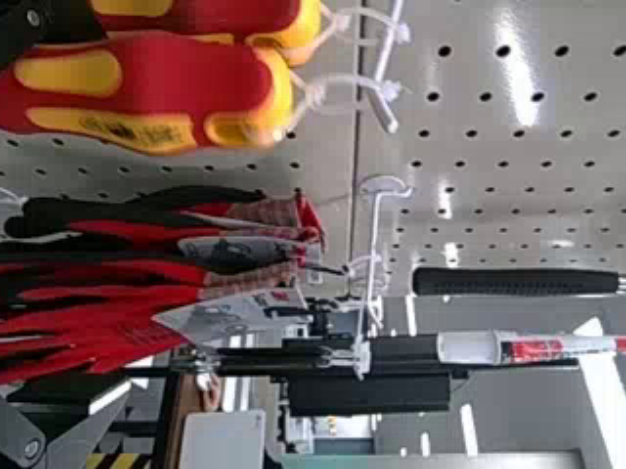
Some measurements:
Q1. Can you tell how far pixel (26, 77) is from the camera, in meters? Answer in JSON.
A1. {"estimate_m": 0.107}

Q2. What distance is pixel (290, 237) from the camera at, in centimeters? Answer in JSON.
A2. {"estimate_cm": 25.0}

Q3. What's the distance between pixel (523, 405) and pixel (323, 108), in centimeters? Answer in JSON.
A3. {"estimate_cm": 356.4}

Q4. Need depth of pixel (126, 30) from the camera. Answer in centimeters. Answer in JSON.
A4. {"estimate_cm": 12.2}

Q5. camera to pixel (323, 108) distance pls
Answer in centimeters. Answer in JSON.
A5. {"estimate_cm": 24.1}

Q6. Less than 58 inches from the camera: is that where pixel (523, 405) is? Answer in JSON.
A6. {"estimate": false}

